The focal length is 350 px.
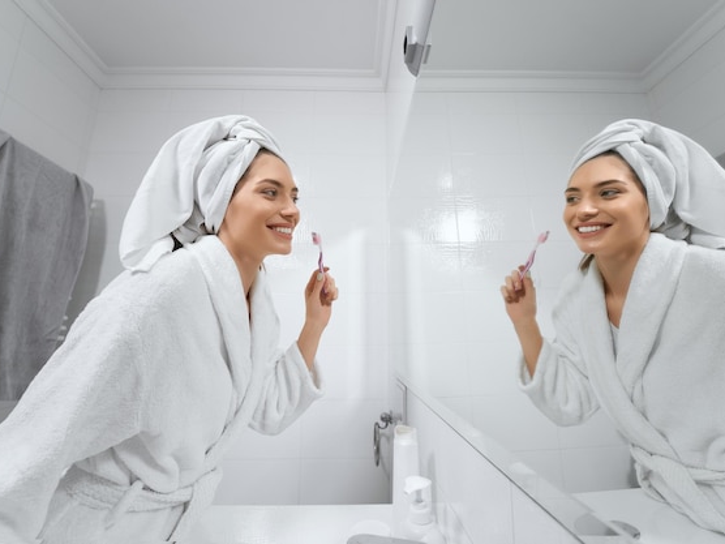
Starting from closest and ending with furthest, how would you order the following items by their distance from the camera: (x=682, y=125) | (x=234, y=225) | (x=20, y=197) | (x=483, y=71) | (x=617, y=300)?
(x=682, y=125) < (x=617, y=300) < (x=483, y=71) < (x=234, y=225) < (x=20, y=197)

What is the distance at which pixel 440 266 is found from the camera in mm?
714

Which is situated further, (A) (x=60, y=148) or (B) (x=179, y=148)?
(A) (x=60, y=148)

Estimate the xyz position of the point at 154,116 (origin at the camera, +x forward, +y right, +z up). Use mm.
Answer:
(1727, -1026, 765)

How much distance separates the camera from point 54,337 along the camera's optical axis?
1.32 meters

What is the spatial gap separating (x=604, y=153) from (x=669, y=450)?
0.20 m

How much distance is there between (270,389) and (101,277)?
1.16 meters

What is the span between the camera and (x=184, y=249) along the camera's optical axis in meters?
0.68

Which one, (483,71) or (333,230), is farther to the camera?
(333,230)

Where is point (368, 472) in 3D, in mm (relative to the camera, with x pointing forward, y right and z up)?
(1409, 24, -820)

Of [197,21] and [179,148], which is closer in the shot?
[179,148]

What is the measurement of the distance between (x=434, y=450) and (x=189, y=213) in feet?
2.45

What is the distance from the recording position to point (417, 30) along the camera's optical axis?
0.80 metres

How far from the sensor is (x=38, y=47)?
4.85 feet

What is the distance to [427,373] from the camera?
0.88m

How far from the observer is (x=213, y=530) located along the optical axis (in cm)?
85

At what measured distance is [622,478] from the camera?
0.81 ft

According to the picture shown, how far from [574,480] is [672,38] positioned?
1.12ft

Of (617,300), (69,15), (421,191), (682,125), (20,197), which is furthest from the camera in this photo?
(69,15)

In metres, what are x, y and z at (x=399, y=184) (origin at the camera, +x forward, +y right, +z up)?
(1.30, 0.14, 0.33)

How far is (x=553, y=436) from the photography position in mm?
334

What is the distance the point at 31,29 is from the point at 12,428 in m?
1.78

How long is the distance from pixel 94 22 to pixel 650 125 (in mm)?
2114
